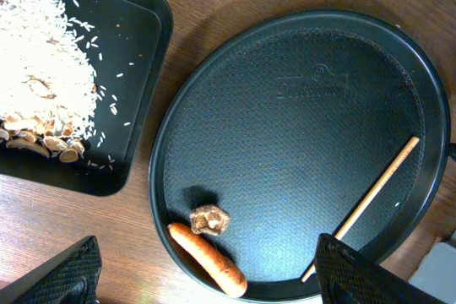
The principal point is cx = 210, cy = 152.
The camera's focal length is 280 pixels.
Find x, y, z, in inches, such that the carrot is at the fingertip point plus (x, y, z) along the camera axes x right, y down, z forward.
(0.6, 4.2, 9.1)
